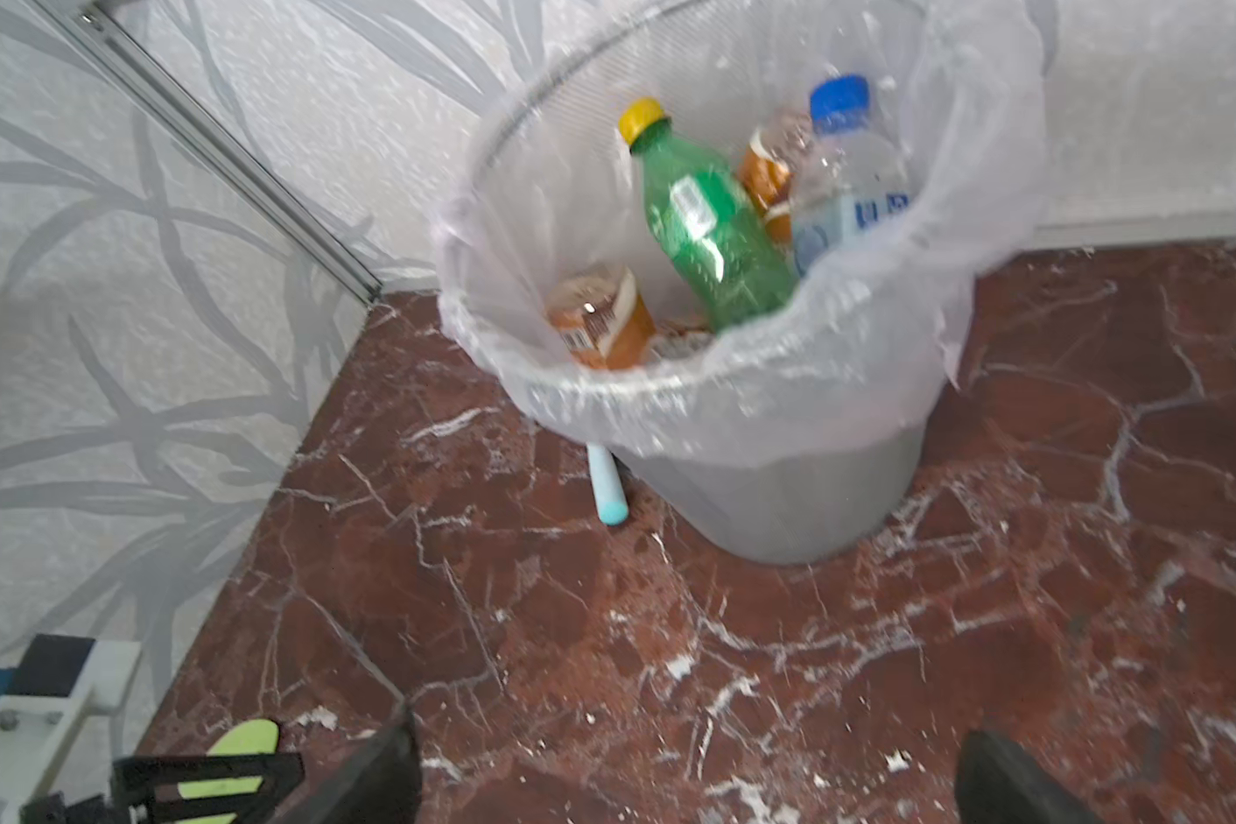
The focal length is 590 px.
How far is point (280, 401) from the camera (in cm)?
77.6
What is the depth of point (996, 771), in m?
0.083
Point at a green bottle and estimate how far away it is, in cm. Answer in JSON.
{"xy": [698, 211], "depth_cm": 33.1}
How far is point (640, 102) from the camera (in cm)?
35.7
